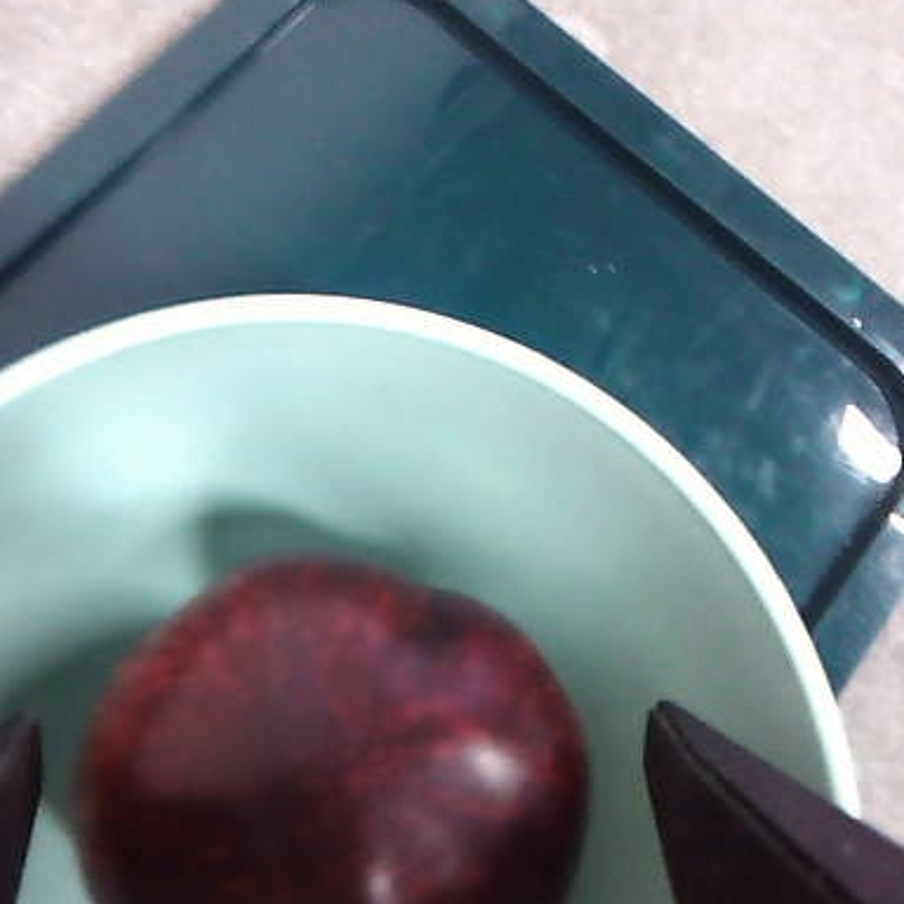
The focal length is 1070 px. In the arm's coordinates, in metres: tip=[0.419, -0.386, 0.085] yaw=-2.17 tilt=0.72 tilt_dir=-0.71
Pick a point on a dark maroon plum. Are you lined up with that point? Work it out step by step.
Dark maroon plum: at (330, 799)
Where the gripper would land, going straight down: (356, 738)
Error right in the image ≈ -0.004 m
Error up in the image ≈ -0.007 m
Image right, in the arm's axes = (cos(yaw), sin(yaw)) = (cos(-2.17), sin(-2.17)) = (-0.564, -0.826)
Image up, in the arm's axes = (-sin(yaw), cos(yaw)) = (0.826, -0.564)
Move = error right × image right + error up × image up = -0.004 × (-0.564, -0.826) + (-0.007) × (0.826, -0.564) = (-0.004, 0.007) m
Goal = tip + move = (0.419, -0.386) + (-0.004, 0.007) = (0.415, -0.379) m
Length of the move = √((-0.004)² + 0.007²) = 0.008 m
Lined up (within 0.02 m)? 0.008 < 0.02, so yes
